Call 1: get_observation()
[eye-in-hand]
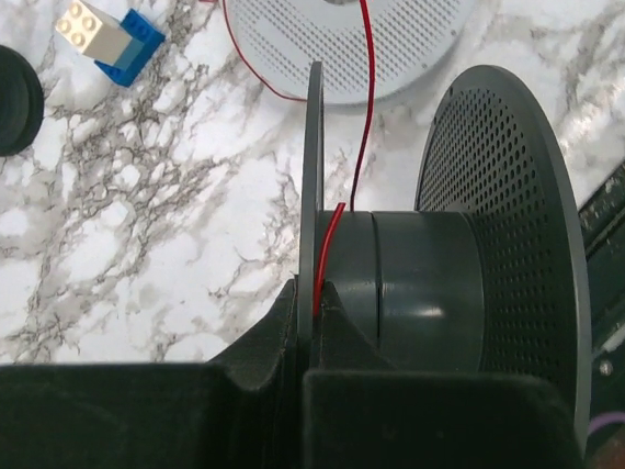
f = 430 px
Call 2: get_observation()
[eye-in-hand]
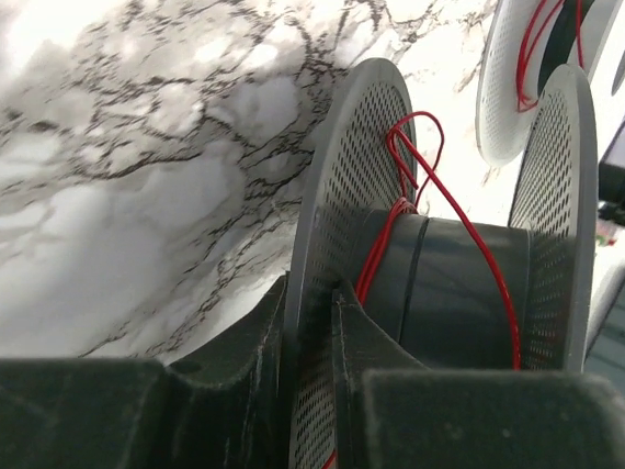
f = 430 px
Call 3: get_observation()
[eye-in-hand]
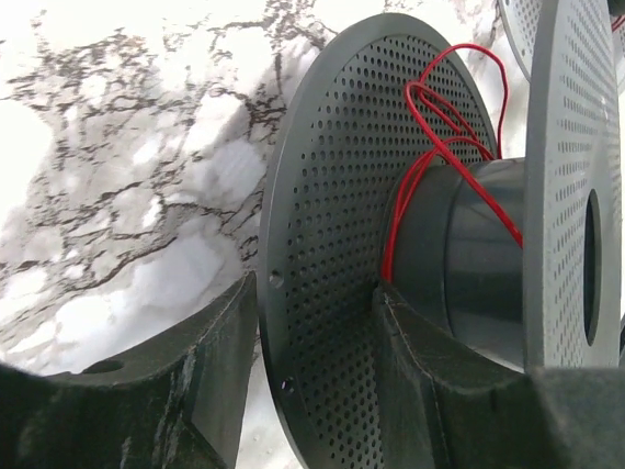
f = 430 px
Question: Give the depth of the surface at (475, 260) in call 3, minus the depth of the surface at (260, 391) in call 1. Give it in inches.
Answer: 3.7 inches

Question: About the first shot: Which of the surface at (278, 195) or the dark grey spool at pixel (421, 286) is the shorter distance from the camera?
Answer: the dark grey spool at pixel (421, 286)

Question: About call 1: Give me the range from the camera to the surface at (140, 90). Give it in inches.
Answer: around 17.0 inches

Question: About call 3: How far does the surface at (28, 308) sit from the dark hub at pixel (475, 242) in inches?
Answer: around 5.8 inches

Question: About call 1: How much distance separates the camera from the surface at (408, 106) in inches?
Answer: around 15.0 inches

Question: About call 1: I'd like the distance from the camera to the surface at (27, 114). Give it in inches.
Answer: around 17.5 inches

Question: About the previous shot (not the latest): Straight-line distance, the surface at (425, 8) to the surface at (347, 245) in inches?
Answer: around 5.2 inches

